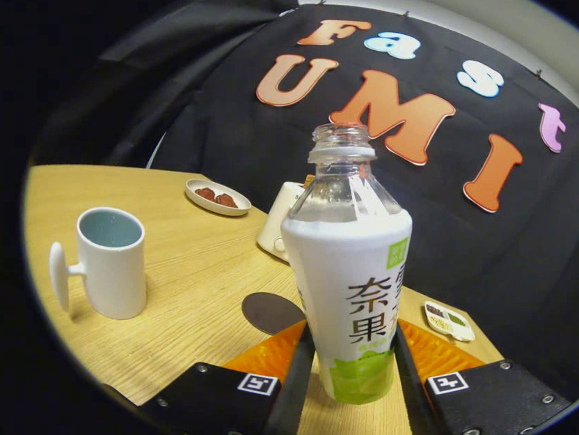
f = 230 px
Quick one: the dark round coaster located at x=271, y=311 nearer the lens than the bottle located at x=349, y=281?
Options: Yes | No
No
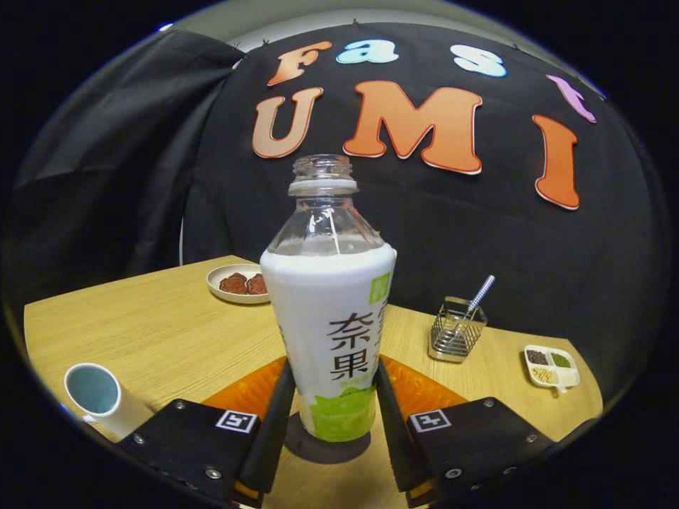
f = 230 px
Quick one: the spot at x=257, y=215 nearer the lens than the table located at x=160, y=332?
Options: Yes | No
No
